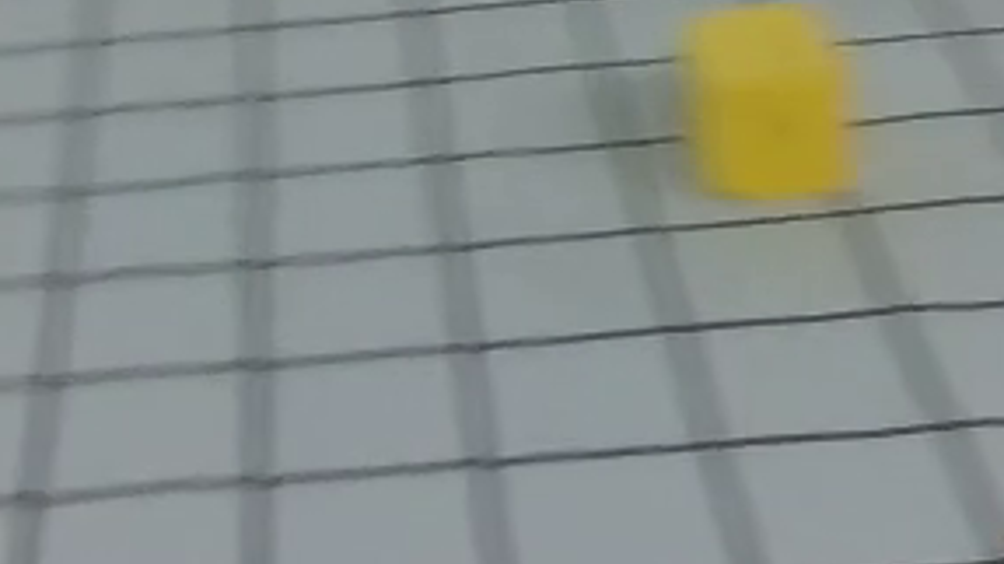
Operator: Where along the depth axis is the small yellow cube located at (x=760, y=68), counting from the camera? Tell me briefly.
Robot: 50.6cm, roughly.
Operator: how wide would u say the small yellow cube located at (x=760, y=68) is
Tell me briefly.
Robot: Best guess: 3.9cm.
